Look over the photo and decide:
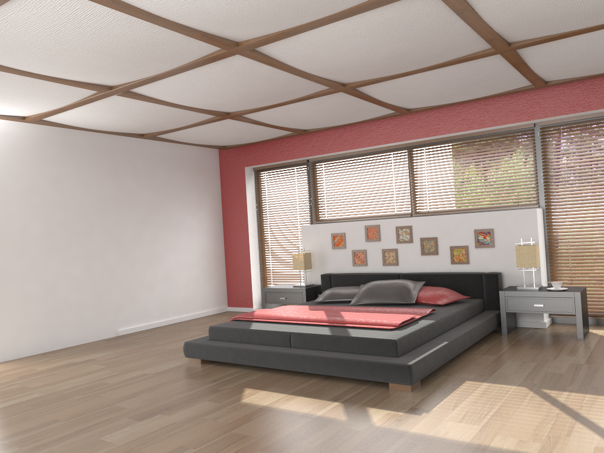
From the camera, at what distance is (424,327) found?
13.4 feet

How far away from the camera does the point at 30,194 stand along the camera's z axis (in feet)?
18.1

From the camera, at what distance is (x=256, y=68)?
3.96 m

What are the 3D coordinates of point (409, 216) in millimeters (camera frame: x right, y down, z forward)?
(1297, -124, 6305)

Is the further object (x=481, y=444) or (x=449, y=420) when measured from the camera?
(x=449, y=420)

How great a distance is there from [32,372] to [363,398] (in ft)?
10.1

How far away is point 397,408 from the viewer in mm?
3166

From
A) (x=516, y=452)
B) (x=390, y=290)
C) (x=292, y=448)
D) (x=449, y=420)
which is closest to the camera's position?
(x=516, y=452)

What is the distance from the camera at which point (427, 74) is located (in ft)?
14.3

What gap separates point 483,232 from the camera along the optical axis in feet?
18.2

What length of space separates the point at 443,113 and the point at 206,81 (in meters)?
2.92

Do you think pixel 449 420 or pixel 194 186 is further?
pixel 194 186

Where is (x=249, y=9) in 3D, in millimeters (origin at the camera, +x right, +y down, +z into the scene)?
(-285, -1182, 2852)

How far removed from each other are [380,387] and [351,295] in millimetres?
2089

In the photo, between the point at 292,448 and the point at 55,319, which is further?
the point at 55,319

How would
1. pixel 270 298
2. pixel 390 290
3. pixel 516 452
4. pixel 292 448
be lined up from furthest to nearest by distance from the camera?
pixel 270 298 → pixel 390 290 → pixel 292 448 → pixel 516 452

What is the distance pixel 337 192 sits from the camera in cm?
689

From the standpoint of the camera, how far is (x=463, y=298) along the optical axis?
515 centimetres

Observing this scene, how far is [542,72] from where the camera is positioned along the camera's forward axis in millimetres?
4541

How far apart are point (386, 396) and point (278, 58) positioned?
2.47 meters

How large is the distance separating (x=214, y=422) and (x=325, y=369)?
99 centimetres

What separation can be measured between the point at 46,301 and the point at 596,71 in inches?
229

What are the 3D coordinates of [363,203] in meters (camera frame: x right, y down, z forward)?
(0.78, -0.30, 6.68)
